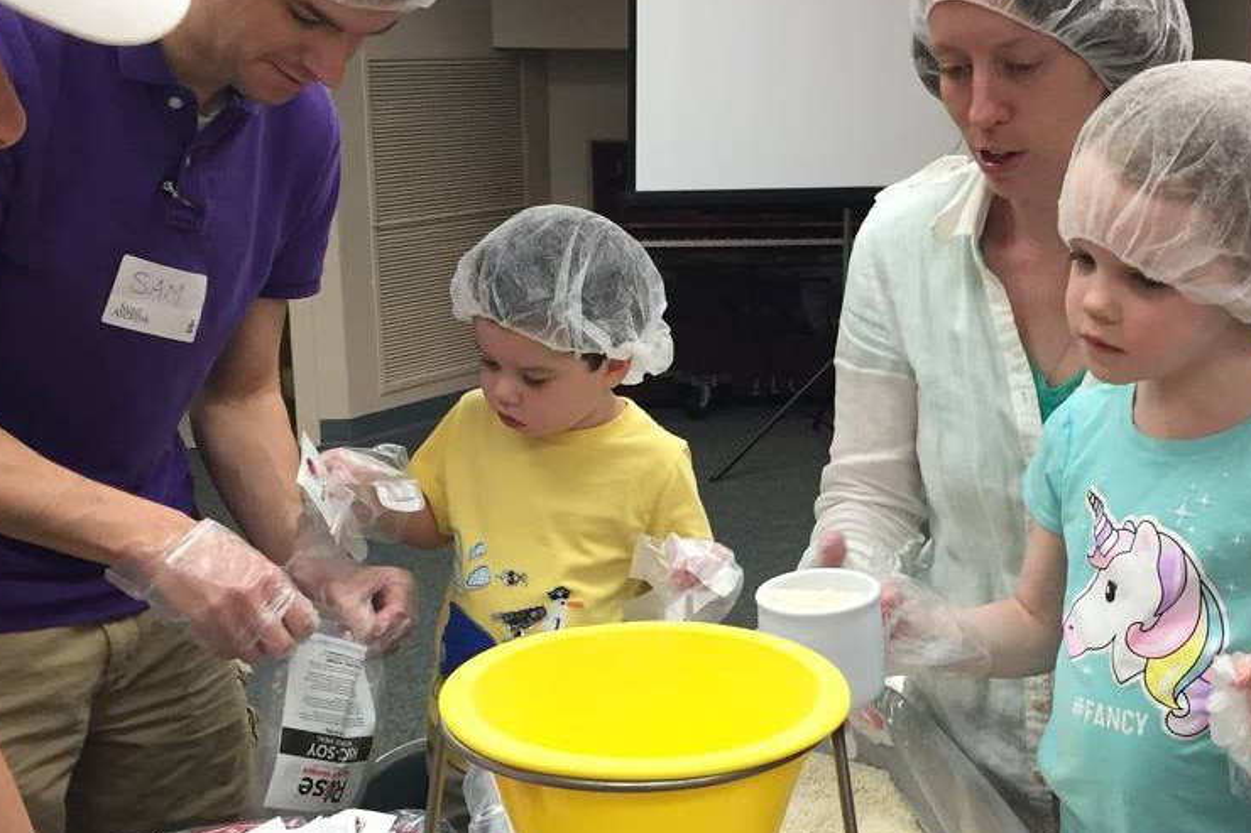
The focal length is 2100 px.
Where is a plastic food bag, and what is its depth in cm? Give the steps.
Position in the image: (318, 724)
Edges: (298, 810), (340, 626)
Span in pixels = sqrt((340 - 298)^2 + (810 - 626)^2) = 189 px
True span: about 17.0 cm
Depth = focal length * true span / span in pixels = 2100 * 17.0 / 189 = 188.9 cm
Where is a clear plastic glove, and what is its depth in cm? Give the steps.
Position in the image: (220, 593)
Edges: (110, 565), (313, 631)
Span in pixels = sqrt((313 - 110)^2 + (631 - 565)^2) = 213 px
True span: about 18.2 cm
Depth = focal length * true span / span in pixels = 2100 * 18.2 / 213 = 179.4 cm
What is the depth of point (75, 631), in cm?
199.2
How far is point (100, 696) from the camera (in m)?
2.05
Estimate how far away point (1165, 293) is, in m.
1.70
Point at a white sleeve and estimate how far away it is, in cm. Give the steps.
Position in the image: (873, 428)
Edges: (863, 232), (873, 570)
Span in pixels = sqrt((873 - 863)^2 + (570 - 232)^2) = 338 px
True span: about 34.4 cm
Depth = focal length * true span / span in pixels = 2100 * 34.4 / 338 = 213.7 cm
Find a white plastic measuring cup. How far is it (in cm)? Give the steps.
Position in the image: (830, 622)
Edges: (775, 575), (884, 669)
Span in pixels = sqrt((884 - 775)^2 + (669 - 575)^2) = 144 px
True span: about 11.7 cm
Depth = focal length * true span / span in pixels = 2100 * 11.7 / 144 = 170.6 cm
